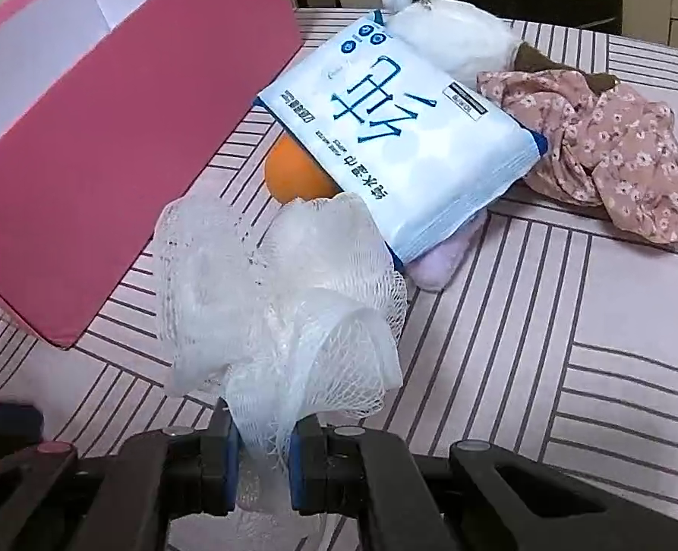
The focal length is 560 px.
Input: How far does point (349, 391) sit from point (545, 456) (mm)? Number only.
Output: 113
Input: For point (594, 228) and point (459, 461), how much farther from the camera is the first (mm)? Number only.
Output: 161
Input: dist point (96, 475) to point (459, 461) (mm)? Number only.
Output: 60
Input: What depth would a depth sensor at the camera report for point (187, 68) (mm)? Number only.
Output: 300
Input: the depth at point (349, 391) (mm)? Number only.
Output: 121
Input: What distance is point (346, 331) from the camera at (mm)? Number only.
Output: 118
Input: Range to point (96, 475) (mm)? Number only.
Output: 82
